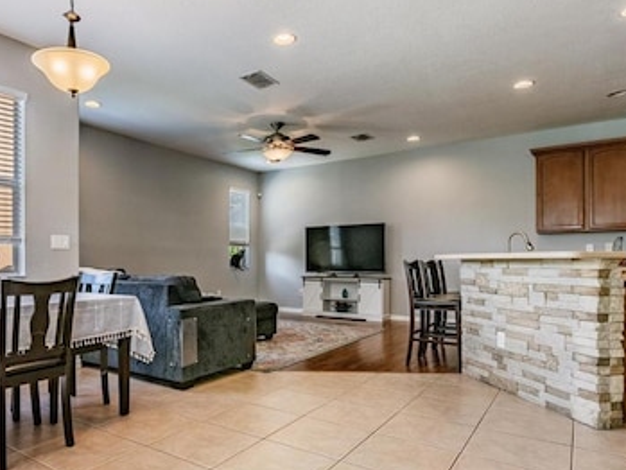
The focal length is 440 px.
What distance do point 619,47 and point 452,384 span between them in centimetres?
322

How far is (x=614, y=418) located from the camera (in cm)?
307

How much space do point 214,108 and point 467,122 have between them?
3.40m

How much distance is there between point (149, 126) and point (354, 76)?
301cm

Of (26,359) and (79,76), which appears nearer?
(26,359)

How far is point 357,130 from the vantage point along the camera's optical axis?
657 centimetres

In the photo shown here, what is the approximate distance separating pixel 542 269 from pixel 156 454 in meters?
2.90

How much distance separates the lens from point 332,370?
4.17m

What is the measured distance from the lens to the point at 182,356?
3.31m

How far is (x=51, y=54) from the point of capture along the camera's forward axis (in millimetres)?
2377

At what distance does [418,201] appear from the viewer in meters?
7.84

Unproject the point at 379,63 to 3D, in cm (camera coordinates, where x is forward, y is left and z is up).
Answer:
(439, -57, 160)

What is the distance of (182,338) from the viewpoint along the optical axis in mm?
3328

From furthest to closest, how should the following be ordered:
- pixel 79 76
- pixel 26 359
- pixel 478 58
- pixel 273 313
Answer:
1. pixel 273 313
2. pixel 478 58
3. pixel 79 76
4. pixel 26 359

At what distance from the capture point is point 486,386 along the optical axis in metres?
3.87

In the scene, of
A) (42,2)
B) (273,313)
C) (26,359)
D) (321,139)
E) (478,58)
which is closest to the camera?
(26,359)

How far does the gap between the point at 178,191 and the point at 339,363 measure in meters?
4.38

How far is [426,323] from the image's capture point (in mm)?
5038

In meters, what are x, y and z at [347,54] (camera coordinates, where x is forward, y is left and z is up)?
(4.15, -0.26, 1.62)

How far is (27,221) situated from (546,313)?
13.6ft

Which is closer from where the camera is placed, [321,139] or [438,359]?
[438,359]

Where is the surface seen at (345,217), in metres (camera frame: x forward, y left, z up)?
(8.46, -0.50, 0.31)

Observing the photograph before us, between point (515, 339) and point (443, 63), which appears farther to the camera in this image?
point (443, 63)
